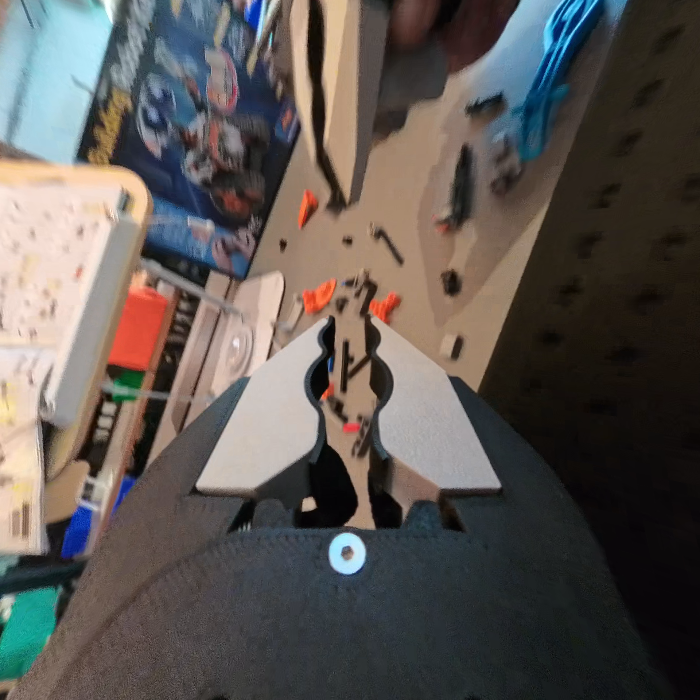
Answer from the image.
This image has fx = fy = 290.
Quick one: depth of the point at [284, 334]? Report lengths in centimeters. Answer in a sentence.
The z-distance from the camera to the point at [284, 334] is 34.5 centimeters.
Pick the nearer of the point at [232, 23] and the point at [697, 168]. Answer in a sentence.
Of the point at [232, 23] and the point at [697, 168], nearest the camera position is the point at [697, 168].
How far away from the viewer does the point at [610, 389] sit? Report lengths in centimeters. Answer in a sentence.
In this image, the depth of the point at [610, 389] is roughly 10.8 centimeters.
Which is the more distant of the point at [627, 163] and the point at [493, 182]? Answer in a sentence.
Of the two, the point at [627, 163] and the point at [493, 182], the farther is the point at [493, 182].
